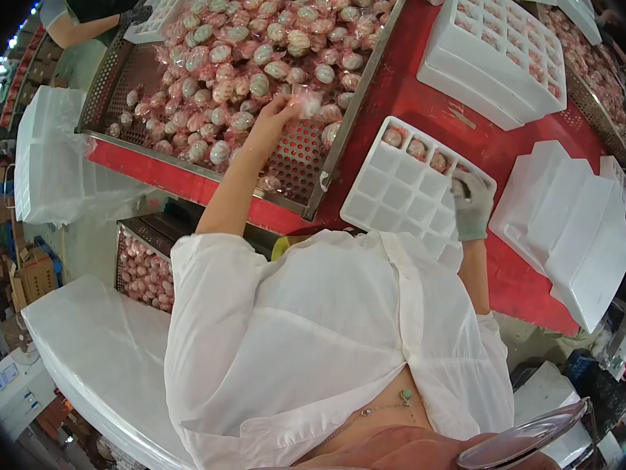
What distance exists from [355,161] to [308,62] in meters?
0.297

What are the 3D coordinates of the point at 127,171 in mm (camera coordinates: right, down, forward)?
(-665, -229, 656)

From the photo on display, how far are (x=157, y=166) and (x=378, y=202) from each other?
672 mm

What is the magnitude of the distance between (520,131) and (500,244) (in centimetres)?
33.6

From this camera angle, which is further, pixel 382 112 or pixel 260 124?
pixel 382 112

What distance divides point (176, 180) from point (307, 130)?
1.340 ft

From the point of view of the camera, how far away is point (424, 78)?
474 millimetres

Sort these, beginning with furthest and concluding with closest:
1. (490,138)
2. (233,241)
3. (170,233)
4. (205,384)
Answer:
(170,233), (490,138), (233,241), (205,384)

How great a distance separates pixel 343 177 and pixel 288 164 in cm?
13.9

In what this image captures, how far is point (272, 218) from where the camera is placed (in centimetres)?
63.2

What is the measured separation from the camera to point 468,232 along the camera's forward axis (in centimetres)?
35.7

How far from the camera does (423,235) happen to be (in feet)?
1.654

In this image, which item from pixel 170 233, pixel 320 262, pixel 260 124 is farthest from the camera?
pixel 170 233

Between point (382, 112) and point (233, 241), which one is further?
point (382, 112)

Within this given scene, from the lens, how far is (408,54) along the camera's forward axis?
486mm

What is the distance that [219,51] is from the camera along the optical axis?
427mm

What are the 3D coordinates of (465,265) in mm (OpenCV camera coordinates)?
(269, 54, 365)

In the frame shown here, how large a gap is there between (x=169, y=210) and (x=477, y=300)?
5.080ft

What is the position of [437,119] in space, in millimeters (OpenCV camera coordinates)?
(319, -302, 514)

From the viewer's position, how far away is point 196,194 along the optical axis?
2.043ft

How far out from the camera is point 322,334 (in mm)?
193

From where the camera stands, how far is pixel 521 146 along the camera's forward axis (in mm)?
449
